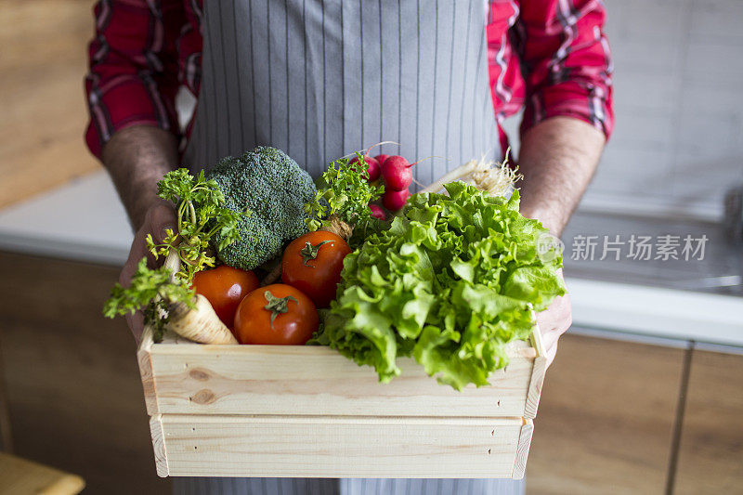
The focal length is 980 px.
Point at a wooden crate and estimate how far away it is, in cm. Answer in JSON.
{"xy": [331, 415], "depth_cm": 89.3}
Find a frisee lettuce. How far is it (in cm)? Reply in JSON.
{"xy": [444, 288], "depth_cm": 87.0}
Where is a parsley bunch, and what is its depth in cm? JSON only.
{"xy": [179, 242], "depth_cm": 95.0}
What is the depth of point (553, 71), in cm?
124.5
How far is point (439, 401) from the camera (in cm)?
88.2
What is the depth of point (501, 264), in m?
0.867
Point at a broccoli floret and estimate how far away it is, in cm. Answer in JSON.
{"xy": [263, 202], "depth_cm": 93.5}
